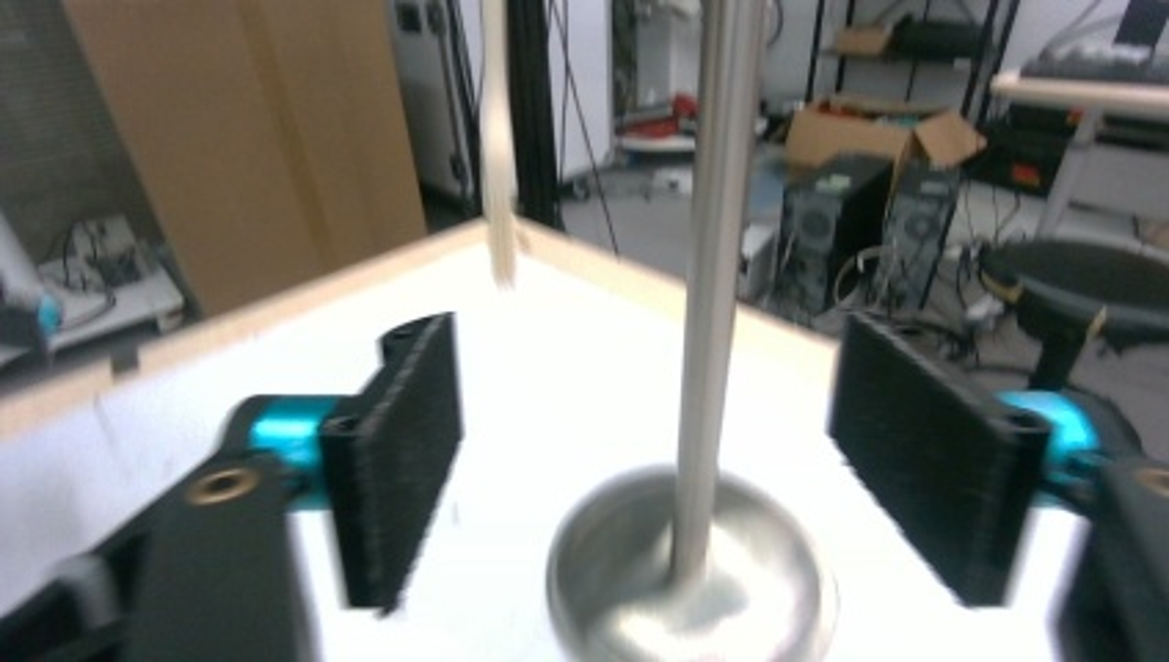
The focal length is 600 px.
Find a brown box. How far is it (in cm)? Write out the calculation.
Location: (249, 84)
Edge pixels: (132, 161), (393, 63)
Size in the image = √((393 − 132)² + (161 − 63)²) = 279 px
Actual size ≈ 76.0 cm
Depth = focal length × actual size ÷ size in the image = 600 × 76.0 ÷ 279 = 163.4 cm
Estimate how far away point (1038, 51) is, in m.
2.503
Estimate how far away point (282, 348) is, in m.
0.519
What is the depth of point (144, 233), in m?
2.162
